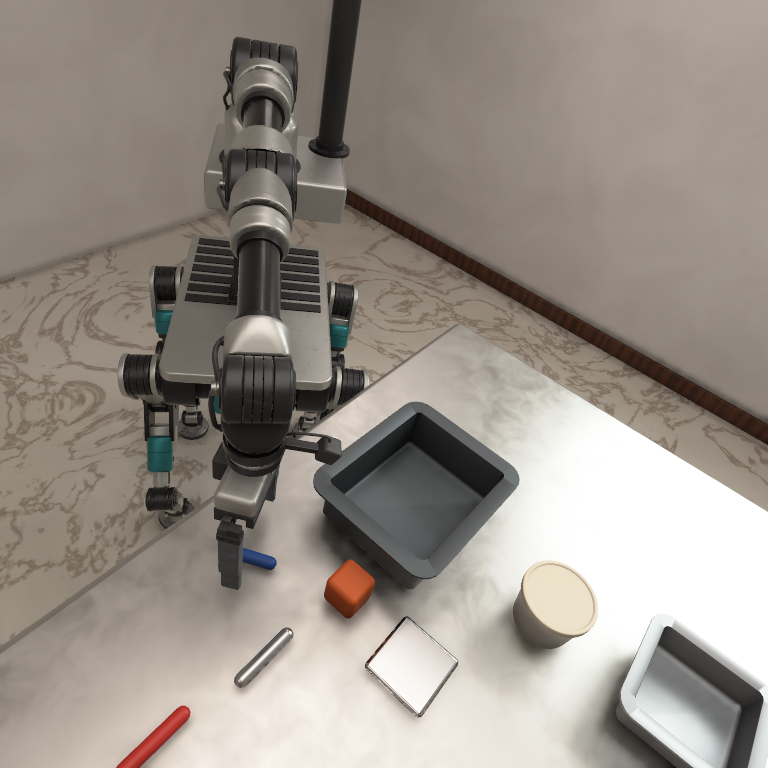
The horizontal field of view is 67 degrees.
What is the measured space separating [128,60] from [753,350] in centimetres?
271.1

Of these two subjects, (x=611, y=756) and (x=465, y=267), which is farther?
(x=465, y=267)

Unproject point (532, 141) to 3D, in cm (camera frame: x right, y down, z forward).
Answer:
(64.8, -105.8, 250.5)

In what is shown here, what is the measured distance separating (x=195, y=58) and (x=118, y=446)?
65.55 inches

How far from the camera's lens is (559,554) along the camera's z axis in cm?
89.6

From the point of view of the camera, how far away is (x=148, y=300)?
7.738 ft

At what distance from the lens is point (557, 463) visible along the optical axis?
103.7 centimetres

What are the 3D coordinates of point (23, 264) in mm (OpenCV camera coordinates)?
(-1450, -481, 2308)

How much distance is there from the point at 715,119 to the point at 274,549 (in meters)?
2.185

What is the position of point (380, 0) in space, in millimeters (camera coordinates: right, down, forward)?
(-16, -1769, 2647)

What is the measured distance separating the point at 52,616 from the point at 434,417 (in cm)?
59.2

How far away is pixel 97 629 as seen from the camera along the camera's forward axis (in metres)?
0.693

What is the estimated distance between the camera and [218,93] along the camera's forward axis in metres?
2.579

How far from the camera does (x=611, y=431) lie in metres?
1.127

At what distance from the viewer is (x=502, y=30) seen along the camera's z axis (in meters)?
2.375

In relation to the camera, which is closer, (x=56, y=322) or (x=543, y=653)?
(x=543, y=653)

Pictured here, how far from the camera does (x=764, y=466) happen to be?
2332 mm

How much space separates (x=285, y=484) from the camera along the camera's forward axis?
89.4cm

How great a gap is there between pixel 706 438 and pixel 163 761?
2386 mm

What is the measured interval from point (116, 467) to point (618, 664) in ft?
4.949

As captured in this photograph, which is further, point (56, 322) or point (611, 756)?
point (56, 322)

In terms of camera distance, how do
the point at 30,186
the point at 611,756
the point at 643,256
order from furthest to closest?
the point at 643,256 > the point at 30,186 > the point at 611,756

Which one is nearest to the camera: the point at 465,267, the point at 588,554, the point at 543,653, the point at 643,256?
the point at 543,653
